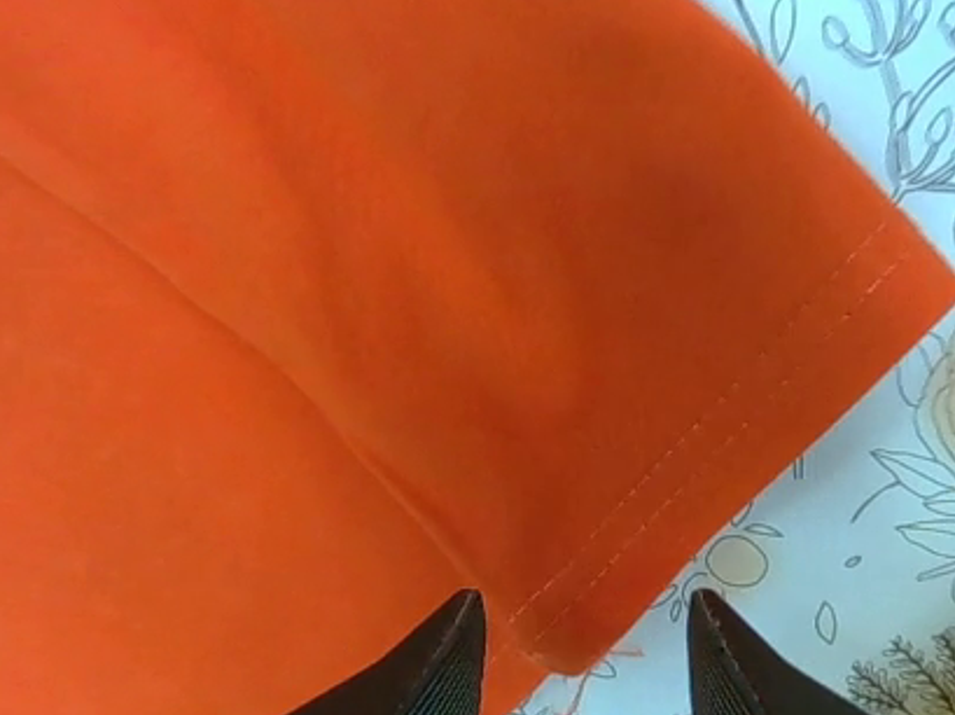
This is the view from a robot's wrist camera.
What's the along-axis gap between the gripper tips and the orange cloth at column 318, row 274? 57 millimeters
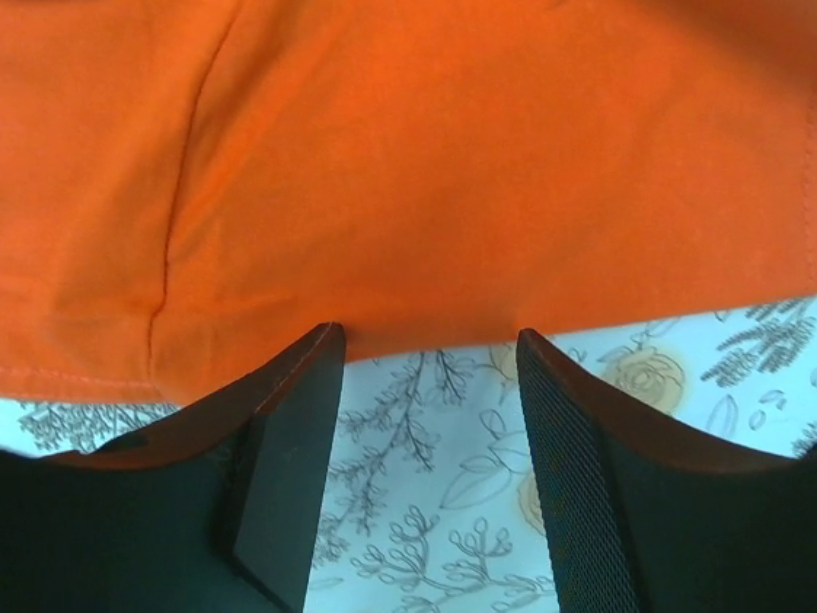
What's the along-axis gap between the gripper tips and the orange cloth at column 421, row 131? 35 millimeters
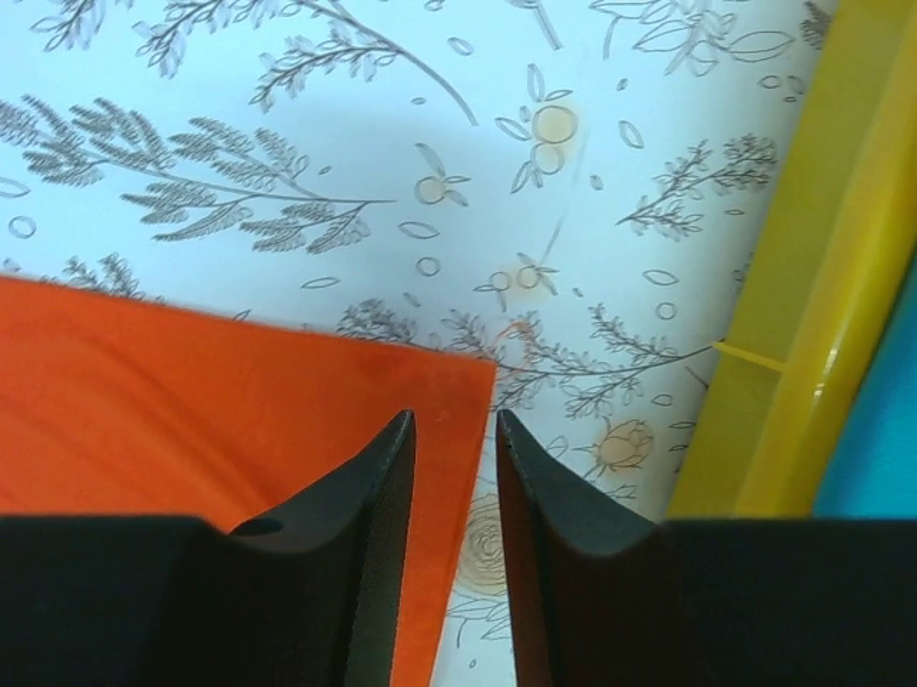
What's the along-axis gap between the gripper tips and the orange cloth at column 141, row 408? 16 millimeters
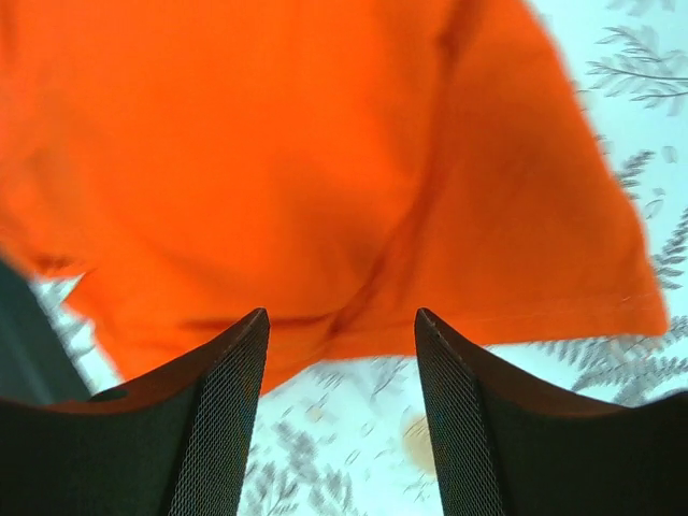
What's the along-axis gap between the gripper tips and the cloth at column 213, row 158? 105 millimeters
